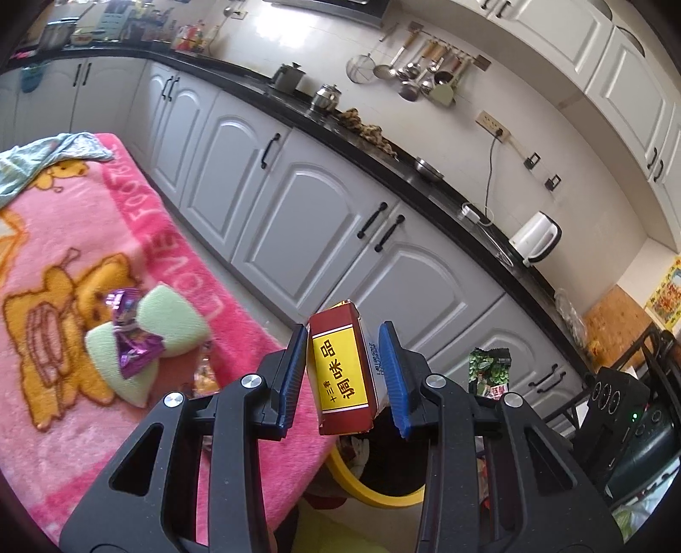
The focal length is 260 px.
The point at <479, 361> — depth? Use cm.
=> Close to 19.3 cm.
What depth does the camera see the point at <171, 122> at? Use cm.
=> 89.1 cm.
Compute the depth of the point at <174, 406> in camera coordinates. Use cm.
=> Around 6.2 cm.
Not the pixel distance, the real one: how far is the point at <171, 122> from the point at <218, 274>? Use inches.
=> Straight line: 30.4 in.
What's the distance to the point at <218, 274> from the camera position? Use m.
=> I'd estimate 1.052 m.
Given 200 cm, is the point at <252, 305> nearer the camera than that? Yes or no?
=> yes
